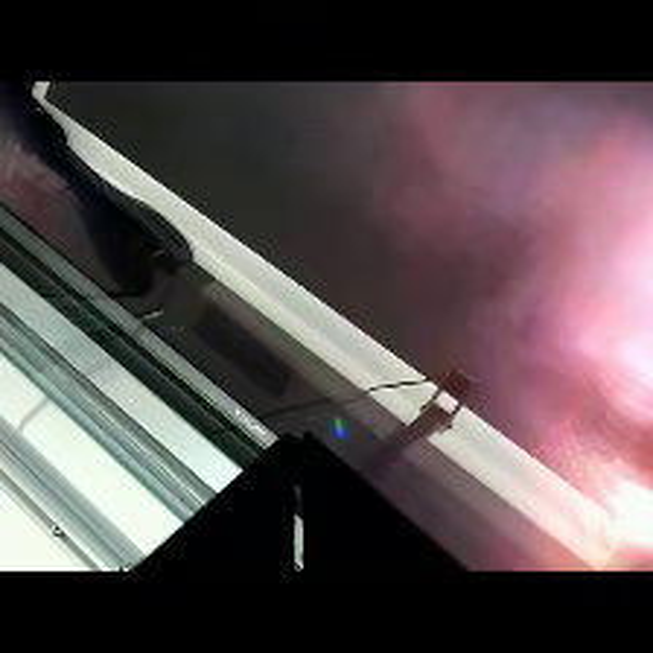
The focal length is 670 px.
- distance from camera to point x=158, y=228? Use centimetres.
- Roughly 43.1 centimetres.
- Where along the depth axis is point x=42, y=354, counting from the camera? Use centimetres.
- Roughly 47.3 centimetres.
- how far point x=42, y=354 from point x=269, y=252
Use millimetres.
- Roughly 193 millimetres.
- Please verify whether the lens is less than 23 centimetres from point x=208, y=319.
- No.
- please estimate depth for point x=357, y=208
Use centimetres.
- Roughly 35.3 centimetres.
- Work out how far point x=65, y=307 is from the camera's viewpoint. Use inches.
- Roughly 18.5 inches.
